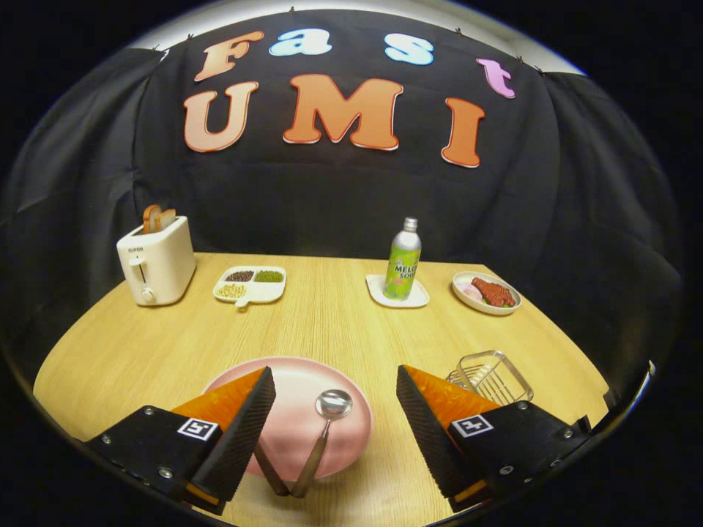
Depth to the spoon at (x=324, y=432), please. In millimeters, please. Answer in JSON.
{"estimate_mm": 198}
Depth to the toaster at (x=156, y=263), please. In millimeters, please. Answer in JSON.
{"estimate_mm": 333}
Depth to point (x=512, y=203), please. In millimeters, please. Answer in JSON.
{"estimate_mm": 736}
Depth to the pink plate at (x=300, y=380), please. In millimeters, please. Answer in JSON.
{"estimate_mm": 269}
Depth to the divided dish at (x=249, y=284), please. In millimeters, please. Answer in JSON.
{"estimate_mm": 473}
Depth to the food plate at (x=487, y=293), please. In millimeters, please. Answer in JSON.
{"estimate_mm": 518}
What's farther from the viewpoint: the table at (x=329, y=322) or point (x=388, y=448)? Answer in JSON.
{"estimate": "table at (x=329, y=322)"}
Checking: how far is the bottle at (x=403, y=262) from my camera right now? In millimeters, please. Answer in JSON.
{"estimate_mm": 454}
